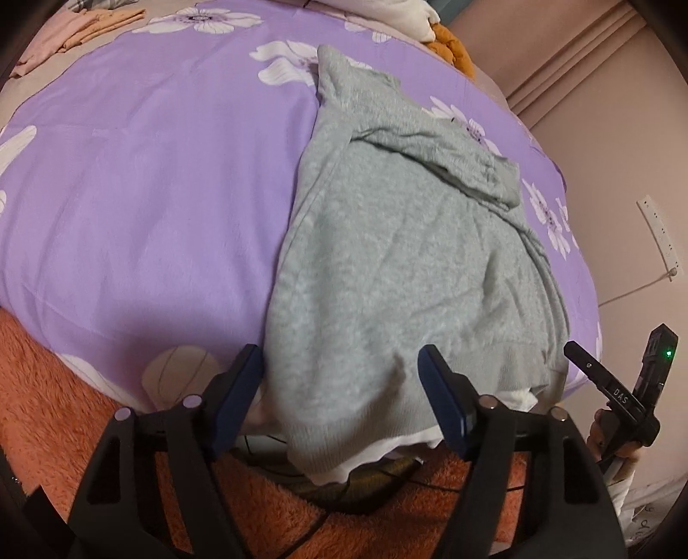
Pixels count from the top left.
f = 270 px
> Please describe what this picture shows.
A grey long-sleeved garment is laid out on a purple floral bed cover, with black gripper fingers in the foreground and a hand holding a second black device at the right.
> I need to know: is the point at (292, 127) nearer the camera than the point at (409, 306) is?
no
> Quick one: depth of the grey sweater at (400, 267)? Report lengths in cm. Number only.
16.1
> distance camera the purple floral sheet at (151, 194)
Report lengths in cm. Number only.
10.5
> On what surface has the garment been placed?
It has been placed on a bed with a purple cover patterned with white flowers.
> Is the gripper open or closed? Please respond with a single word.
Open
